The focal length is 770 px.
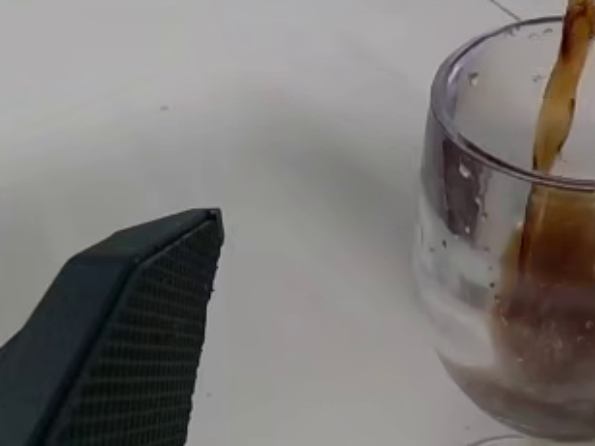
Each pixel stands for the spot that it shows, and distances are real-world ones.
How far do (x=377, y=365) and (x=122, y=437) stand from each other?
0.758 ft

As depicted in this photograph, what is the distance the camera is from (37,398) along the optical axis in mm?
65

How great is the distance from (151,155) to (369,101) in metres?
0.125

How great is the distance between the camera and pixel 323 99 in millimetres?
441

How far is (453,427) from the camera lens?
0.905 feet

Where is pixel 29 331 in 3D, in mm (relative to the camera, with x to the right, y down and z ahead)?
(-23, 9, 72)

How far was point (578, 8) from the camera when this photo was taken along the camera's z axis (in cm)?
14.1

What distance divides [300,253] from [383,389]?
8.0 centimetres

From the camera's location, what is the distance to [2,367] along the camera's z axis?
0.227 feet

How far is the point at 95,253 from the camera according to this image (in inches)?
3.30

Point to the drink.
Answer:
[563, 278]

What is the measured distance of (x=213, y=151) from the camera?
1.336 ft

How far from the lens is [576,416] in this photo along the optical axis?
0.642 feet

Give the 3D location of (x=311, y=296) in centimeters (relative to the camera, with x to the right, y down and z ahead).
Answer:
(0.7, 3.0, 32.6)
